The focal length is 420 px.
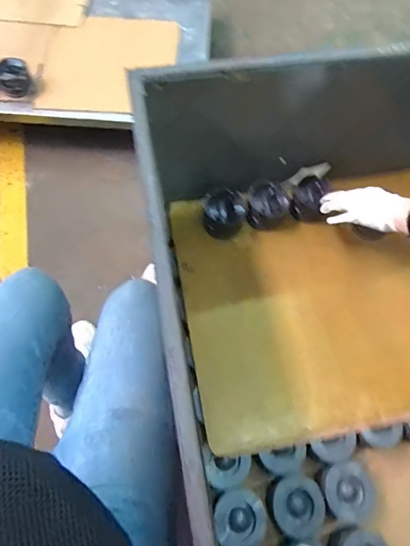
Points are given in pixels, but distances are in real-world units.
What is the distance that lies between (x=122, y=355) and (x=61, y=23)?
131.3cm

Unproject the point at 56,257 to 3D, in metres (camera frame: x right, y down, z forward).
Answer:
(-0.465, -0.056, 1.352)

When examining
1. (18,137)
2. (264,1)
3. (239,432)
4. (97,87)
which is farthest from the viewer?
(264,1)

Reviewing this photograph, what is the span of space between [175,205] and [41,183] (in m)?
0.607

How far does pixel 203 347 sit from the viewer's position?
2.741 feet

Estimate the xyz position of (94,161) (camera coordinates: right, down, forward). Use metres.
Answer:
(-0.339, -0.348, 1.275)

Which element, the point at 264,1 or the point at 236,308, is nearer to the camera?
the point at 236,308

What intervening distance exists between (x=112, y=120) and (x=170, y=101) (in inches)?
25.34

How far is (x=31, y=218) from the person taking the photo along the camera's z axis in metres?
1.332

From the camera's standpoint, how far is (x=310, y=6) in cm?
170.3

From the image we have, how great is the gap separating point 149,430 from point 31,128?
1054 mm

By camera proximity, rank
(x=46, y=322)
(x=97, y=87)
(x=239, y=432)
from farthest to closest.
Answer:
(x=97, y=87) → (x=239, y=432) → (x=46, y=322)

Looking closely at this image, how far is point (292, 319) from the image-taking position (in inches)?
33.37

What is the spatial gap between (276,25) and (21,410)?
1842 millimetres

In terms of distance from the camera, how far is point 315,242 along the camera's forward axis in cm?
89.0

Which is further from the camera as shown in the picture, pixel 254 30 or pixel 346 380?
pixel 254 30

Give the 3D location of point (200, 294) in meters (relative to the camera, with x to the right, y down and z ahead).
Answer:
(-0.008, 0.039, 0.865)

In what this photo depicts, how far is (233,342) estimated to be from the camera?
0.843 meters

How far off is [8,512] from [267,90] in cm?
65.7

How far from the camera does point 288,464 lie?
78.5 centimetres

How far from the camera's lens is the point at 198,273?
880 millimetres

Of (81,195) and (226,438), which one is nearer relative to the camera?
(226,438)

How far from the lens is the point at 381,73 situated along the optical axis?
702 mm
